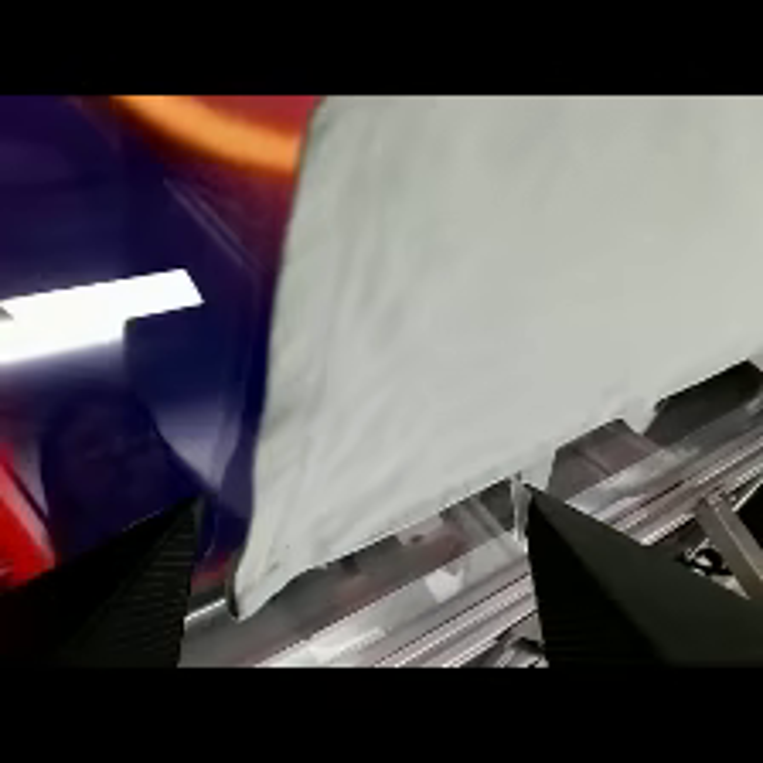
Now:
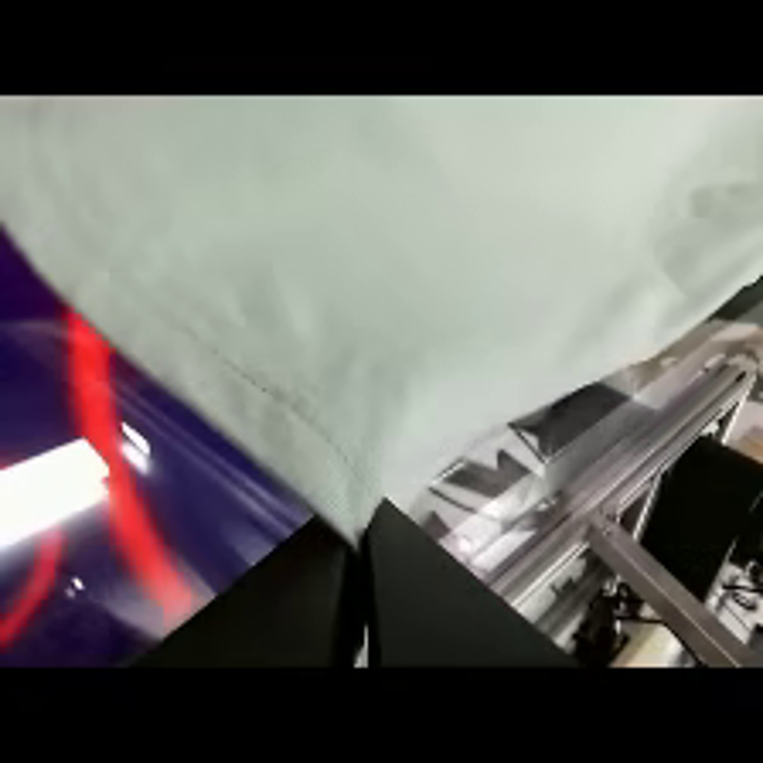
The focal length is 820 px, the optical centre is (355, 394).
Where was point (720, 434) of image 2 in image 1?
out of view
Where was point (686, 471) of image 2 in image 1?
out of view
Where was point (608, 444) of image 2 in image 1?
[744, 423]
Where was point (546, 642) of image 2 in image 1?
on the gripper
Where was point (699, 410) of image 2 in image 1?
out of view
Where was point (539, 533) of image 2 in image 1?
[649, 497]
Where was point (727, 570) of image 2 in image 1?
out of view
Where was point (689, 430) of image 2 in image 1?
out of view
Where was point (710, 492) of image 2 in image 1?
out of view
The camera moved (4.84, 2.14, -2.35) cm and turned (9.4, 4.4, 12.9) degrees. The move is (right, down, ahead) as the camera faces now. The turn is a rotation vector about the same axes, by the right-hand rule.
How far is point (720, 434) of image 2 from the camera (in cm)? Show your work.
In image 1: out of view, so can't triangulate
Depth by eye ≈ 83.5 cm
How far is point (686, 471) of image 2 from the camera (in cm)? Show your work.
In image 1: out of view, so can't triangulate
Depth by eye ≈ 72.4 cm
